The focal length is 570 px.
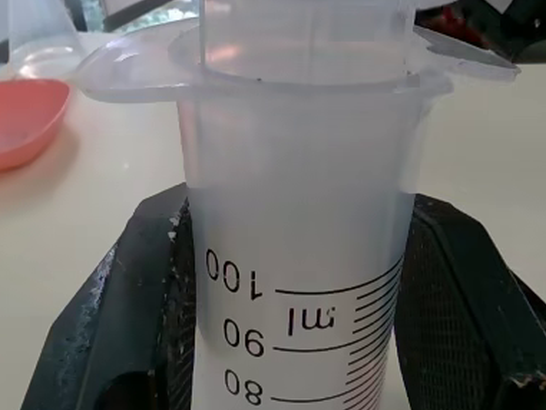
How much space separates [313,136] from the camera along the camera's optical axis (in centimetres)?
6.9

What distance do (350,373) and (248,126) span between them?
0.134 ft

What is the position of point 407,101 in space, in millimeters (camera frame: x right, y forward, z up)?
(17, 71, 13)

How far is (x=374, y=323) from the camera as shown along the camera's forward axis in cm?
8.5

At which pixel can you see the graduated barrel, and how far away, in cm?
(294,300), 7.8 cm

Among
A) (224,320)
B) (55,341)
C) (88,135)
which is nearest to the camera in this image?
(55,341)

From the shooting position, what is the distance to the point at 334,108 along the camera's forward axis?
68mm

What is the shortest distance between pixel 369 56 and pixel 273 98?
13 millimetres

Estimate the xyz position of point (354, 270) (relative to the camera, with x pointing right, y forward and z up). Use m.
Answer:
(0.011, 0.078, -0.009)

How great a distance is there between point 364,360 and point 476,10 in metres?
0.061

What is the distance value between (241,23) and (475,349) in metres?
0.047

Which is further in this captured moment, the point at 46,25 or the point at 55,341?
the point at 46,25

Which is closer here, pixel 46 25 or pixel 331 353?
pixel 331 353

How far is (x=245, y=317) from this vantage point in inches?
3.20

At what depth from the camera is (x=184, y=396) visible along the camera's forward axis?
0.074 m

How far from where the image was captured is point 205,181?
0.078 m

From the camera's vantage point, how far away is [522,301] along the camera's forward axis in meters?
0.068

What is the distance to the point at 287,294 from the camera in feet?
0.255
